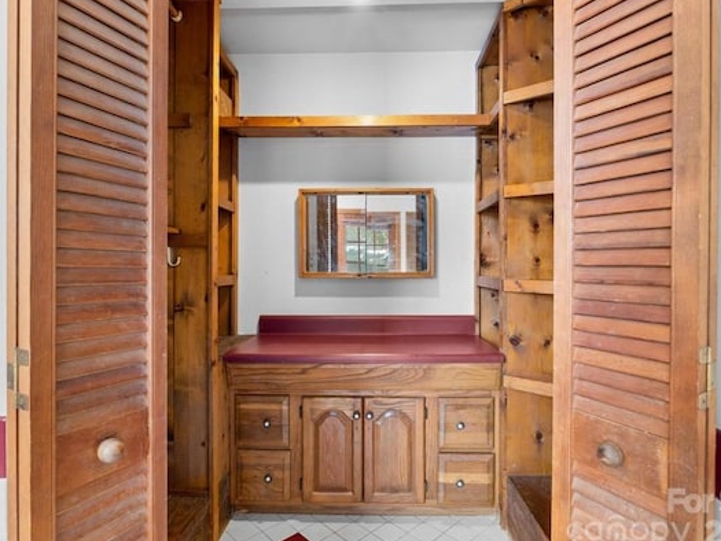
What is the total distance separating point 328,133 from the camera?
2.18m

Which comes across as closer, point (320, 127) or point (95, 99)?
point (95, 99)

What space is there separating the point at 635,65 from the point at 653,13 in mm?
89

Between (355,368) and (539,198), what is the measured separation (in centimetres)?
116

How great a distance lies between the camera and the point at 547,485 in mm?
1748

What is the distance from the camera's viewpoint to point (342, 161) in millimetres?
2360

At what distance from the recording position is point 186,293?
68.6 inches

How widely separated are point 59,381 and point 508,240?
1.68m

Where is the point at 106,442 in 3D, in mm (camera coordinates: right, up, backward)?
(-502, -341, -799)

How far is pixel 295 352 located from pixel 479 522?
1182 mm

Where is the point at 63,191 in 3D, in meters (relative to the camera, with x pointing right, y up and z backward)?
(-0.55, 0.15, -0.75)

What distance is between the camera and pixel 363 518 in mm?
1907

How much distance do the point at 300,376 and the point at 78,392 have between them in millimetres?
1168

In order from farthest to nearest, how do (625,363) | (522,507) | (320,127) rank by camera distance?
(320,127) → (522,507) → (625,363)

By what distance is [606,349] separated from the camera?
807 millimetres

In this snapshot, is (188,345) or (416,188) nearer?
(188,345)

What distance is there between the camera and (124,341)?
0.84m

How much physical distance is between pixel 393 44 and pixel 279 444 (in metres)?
2.21

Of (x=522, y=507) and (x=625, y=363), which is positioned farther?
(x=522, y=507)

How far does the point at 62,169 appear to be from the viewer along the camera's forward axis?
744 mm

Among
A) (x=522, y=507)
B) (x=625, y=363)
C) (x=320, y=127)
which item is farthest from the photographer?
(x=320, y=127)

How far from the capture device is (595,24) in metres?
0.83

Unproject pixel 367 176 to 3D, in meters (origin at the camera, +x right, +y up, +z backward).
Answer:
(0.04, 0.55, -2.36)
